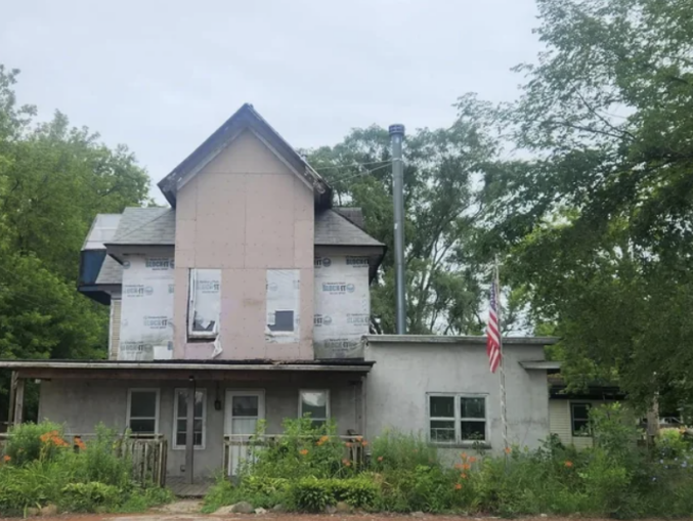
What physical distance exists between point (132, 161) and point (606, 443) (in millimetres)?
40863

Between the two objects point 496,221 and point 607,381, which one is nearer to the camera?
point 496,221

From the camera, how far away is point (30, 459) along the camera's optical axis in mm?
16291

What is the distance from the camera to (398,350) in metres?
22.0

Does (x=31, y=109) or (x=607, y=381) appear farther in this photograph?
(x=31, y=109)

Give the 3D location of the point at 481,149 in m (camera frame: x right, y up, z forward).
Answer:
(3.12, 2.57, 20.16)

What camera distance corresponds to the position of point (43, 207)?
3934 cm

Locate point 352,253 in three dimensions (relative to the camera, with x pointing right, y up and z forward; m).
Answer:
(0.17, 0.21, 25.41)

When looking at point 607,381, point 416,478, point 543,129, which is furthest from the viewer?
point 607,381

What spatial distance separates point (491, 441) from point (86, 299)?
2472 centimetres

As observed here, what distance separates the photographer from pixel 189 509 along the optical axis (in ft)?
51.7

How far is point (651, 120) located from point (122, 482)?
12.3 m

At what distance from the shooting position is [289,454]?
16416mm

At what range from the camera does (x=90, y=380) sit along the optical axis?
21.7m

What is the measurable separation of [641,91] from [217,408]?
12763mm

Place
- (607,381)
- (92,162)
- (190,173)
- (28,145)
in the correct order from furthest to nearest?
(92,162), (28,145), (607,381), (190,173)

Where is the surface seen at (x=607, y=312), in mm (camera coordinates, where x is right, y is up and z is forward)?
(5784, -1154, 19612)

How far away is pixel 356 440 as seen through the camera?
59.3 feet

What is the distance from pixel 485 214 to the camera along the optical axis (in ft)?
65.3

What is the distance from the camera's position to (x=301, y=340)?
24.4 meters

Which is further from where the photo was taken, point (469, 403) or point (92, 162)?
point (92, 162)

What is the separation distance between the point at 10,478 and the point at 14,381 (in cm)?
684

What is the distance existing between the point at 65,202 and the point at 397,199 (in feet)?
55.8
